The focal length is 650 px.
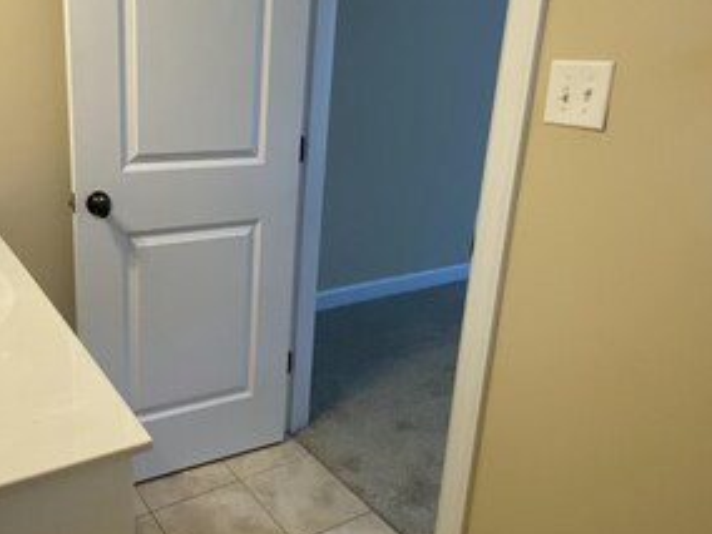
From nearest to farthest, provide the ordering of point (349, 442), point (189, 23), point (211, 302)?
point (189, 23) < point (211, 302) < point (349, 442)

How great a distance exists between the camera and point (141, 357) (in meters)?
1.75

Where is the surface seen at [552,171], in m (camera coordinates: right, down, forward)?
(0.35, -0.19, 1.31)

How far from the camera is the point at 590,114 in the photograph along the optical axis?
1.23 m

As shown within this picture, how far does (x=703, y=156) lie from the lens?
112 cm

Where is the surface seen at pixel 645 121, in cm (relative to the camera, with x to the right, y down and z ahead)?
(46, -25, 118)

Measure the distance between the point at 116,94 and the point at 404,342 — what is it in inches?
73.8

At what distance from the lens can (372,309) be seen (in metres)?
3.37

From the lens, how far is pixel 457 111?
3485 millimetres

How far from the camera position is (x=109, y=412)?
75 cm

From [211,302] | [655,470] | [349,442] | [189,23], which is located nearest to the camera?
[655,470]

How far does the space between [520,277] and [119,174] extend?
96 centimetres

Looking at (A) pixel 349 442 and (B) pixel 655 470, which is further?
(A) pixel 349 442

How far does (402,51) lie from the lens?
3.12 metres

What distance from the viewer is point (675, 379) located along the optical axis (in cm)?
122

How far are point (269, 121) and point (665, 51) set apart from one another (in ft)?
3.12

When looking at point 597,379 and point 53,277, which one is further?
point 53,277

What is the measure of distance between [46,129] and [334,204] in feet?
5.87

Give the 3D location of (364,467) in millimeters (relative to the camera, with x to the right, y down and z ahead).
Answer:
(0, 615, 2113)

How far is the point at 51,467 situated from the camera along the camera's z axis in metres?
0.65

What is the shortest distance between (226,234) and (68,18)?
2.30 ft

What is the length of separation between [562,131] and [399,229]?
222 cm
